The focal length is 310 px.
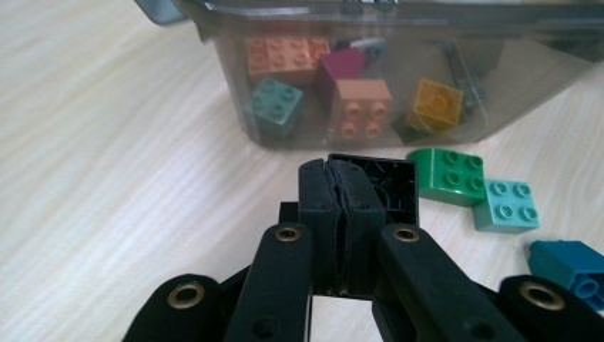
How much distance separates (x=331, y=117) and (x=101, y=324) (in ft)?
0.581

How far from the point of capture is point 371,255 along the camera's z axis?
84 mm

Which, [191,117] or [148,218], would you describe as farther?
[191,117]

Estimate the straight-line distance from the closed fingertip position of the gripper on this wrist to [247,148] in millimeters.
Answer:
126

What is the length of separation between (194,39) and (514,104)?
0.250 m

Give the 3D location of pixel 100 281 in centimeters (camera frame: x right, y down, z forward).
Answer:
(-12.0, 6.6, 18.2)

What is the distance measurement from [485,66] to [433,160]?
3.20 inches

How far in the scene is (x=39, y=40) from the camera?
0.842 feet

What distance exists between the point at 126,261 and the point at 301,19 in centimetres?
17.3

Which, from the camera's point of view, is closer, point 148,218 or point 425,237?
point 425,237

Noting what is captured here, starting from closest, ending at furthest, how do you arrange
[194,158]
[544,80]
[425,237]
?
[425,237] → [544,80] → [194,158]

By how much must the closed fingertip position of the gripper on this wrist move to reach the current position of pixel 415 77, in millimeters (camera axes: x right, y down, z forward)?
(46, -54, 39)

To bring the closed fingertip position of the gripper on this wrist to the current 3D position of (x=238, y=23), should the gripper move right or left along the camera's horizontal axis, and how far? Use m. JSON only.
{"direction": "left", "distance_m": 0.031}

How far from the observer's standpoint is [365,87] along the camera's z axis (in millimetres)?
158

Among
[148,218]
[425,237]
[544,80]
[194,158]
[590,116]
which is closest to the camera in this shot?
[425,237]

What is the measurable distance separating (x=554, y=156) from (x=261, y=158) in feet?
0.764

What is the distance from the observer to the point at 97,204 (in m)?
0.202

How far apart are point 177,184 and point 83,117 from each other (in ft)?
0.306

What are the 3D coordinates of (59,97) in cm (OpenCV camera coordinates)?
(-18.6, -5.6, 23.4)

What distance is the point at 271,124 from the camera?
0.634ft

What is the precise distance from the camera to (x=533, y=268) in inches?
7.95

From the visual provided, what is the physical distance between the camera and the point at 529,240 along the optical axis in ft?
0.699

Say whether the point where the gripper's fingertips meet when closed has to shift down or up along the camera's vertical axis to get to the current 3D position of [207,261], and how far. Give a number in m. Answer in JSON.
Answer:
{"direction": "down", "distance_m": 0.049}

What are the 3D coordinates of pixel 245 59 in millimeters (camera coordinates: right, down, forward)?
(-25, -50, 139)

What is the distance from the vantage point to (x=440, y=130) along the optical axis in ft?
0.697

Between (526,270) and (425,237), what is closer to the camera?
(425,237)

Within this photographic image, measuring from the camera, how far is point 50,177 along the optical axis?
0.680ft
